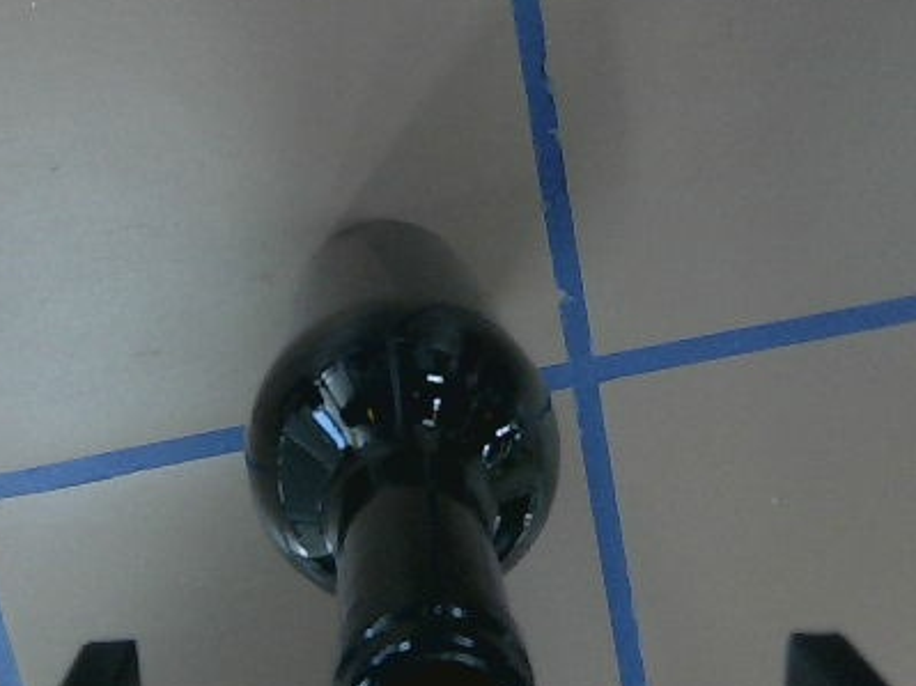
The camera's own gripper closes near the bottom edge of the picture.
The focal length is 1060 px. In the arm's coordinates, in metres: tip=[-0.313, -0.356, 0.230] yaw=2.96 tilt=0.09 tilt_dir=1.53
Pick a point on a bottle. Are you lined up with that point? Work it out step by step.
Bottle: pixel (400, 455)
Where the gripper would land: (455, 662)
Error right in the image ≈ -0.006 m
Error up in the image ≈ 0.012 m
Image right, in the arm's axes = (cos(yaw), sin(yaw)) = (cos(2.96), sin(2.96)) = (-0.984, 0.181)
Image up, in the arm's axes = (-sin(yaw), cos(yaw)) = (-0.181, -0.984)
Move = error right · image right + error up · image up = -0.006 · (-0.984, 0.181) + 0.012 · (-0.181, -0.984) = (0.004, -0.013) m
Target = tip + move = (-0.313, -0.356) + (0.004, -0.013) = (-0.309, -0.369) m
Length of the move = √(0.004² + (-0.013)²) = 0.014 m
Lined up (within 0.02 m)? 0.014 < 0.02, so yes
